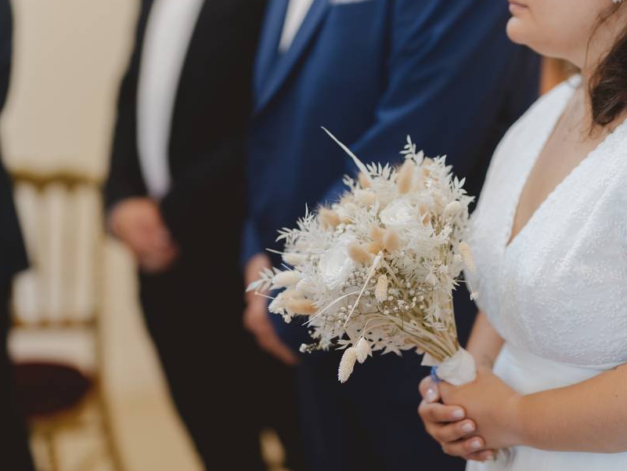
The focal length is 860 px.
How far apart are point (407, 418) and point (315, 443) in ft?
0.97

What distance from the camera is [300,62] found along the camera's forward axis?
1.98 meters

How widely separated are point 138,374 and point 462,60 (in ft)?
9.14

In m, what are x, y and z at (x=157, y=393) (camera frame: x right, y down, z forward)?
(-0.74, 0.75, 4.09)

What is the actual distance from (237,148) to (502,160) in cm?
110

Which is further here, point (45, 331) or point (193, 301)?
point (45, 331)

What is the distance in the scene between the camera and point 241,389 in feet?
8.87

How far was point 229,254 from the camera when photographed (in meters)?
2.67

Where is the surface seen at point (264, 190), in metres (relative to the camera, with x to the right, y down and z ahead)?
(-0.12, -0.11, 2.12)

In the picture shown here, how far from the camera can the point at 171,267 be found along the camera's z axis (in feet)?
8.60

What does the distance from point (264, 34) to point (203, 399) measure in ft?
3.82

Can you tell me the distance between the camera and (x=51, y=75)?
150 inches

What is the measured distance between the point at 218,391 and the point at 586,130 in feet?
5.58

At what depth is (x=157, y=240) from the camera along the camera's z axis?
8.60 ft

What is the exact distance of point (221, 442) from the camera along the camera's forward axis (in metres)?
2.67

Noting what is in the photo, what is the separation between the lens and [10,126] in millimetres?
3800

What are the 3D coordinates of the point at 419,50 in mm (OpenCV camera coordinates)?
(221, -383, 1777)

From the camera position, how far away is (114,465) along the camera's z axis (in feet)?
10.4

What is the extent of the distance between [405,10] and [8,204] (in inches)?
47.7

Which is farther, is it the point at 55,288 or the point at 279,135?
the point at 55,288

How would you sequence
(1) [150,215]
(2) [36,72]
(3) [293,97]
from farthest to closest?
(2) [36,72]
(1) [150,215]
(3) [293,97]

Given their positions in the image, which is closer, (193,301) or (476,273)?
(476,273)

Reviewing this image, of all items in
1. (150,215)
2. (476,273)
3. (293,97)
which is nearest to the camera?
(476,273)
